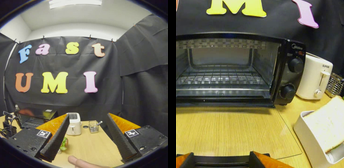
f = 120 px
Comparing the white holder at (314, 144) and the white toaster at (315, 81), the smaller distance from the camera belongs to the white holder.
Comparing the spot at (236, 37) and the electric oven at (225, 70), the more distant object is the electric oven at (225, 70).
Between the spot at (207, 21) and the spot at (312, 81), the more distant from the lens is the spot at (207, 21).
